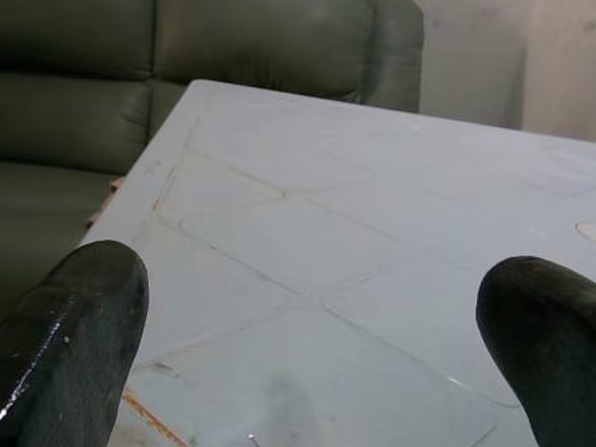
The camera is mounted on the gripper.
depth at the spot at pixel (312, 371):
237 mm
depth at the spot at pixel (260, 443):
196 mm
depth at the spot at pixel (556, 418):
81 mm
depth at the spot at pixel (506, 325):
95 mm
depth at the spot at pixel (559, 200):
526 mm
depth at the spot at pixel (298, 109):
698 mm
